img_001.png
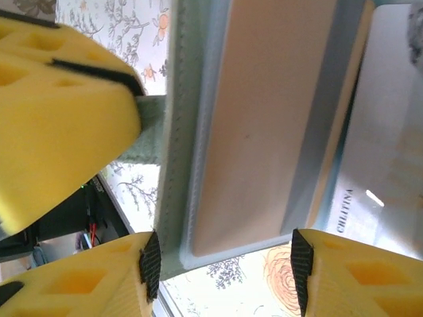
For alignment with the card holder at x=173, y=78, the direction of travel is left.
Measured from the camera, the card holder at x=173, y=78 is 2.6 inches away.
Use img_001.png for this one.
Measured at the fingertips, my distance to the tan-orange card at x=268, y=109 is 1.7 inches.
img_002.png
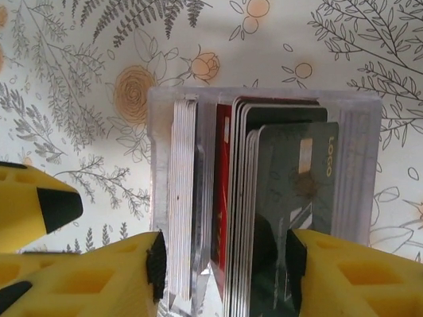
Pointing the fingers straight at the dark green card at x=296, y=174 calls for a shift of 0.9 inches right and 0.5 inches up.
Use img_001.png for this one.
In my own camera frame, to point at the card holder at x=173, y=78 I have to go up.
